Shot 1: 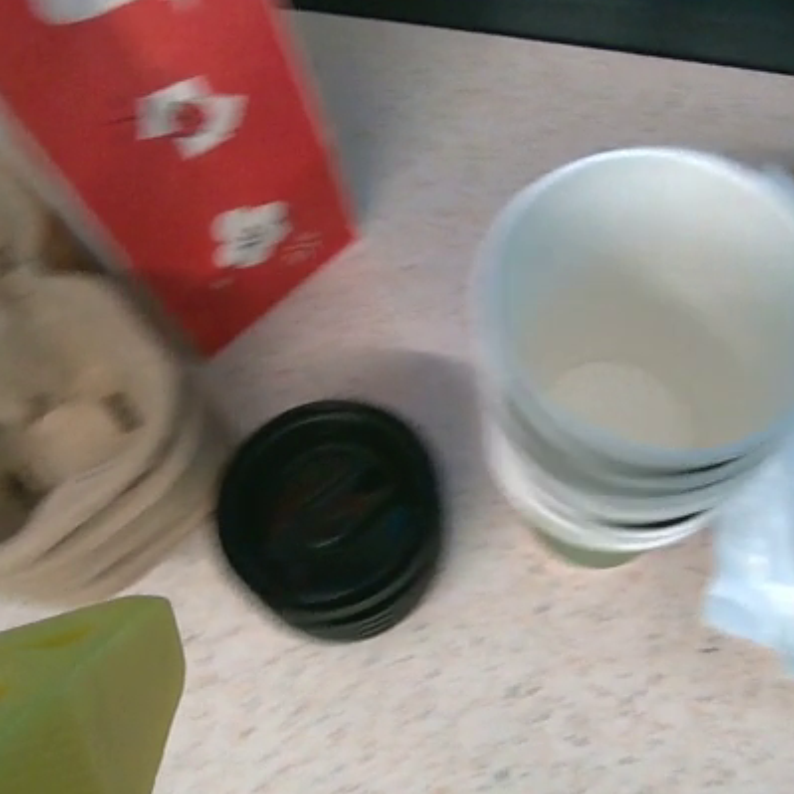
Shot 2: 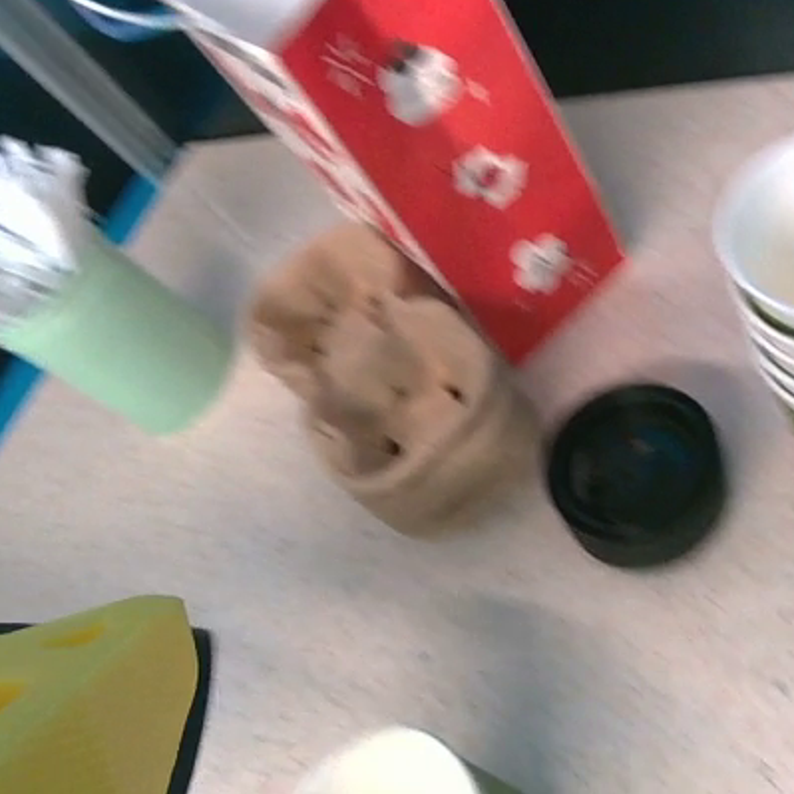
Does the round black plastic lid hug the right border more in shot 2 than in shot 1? yes
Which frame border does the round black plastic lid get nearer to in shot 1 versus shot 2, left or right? left
